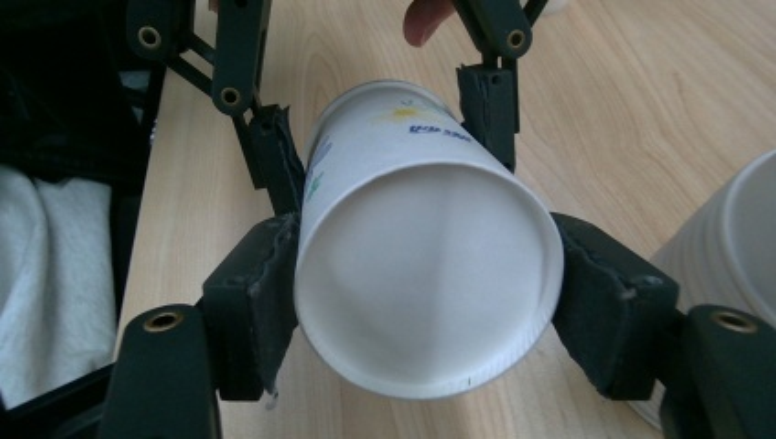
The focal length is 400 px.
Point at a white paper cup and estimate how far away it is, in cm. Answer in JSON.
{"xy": [429, 266], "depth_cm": 7.4}
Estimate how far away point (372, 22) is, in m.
0.321
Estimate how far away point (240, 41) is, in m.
0.087
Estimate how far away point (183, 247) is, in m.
0.234
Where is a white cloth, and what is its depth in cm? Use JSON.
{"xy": [57, 306], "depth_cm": 22.4}
